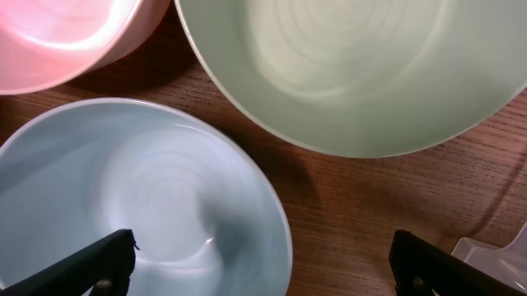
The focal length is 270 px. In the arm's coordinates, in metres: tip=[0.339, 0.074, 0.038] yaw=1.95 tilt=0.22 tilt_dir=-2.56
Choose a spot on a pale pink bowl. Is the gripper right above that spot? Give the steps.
Pale pink bowl: pixel (64, 36)
Spot straight below the gripper: (264, 216)
Gap right in the image ~ -0.098 m
Gap up in the image ~ 0.077 m
Image right, in the arm's axes = (cos(yaw), sin(yaw)) = (cos(1.95), sin(1.95)) = (-0.370, 0.929)
Image up, in the arm's axes = (-sin(yaw), cos(yaw)) = (-0.929, -0.370)
Move = gap right * image right + gap up * image up = -0.098 * (-0.370, 0.929) + 0.077 * (-0.929, -0.370) = (-0.035, -0.120) m
Goal = tip + move = (0.339, 0.074) + (-0.035, -0.120) = (0.304, -0.046) m
Distance to move = sqrt((-0.035)**2 + (-0.120)**2) = 0.125 m
Lined up (within 0.02 m)? 0.125 >= 0.02, so no
